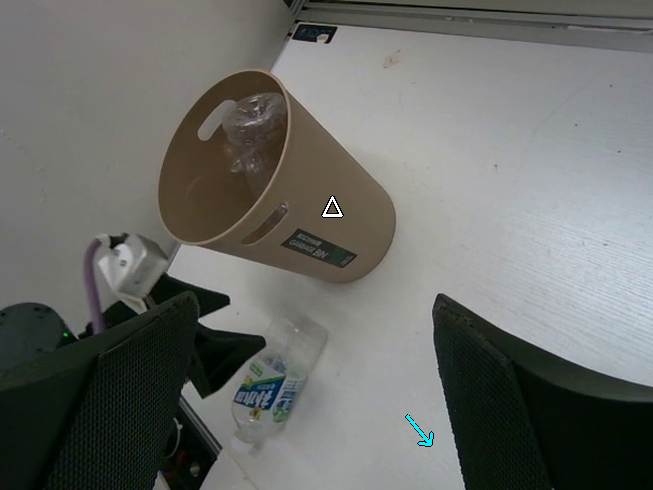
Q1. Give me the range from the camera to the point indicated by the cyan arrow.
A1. 46.1 centimeters

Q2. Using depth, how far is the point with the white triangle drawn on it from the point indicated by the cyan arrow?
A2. 28.5 centimeters

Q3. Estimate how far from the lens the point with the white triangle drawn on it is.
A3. 44.2 centimeters

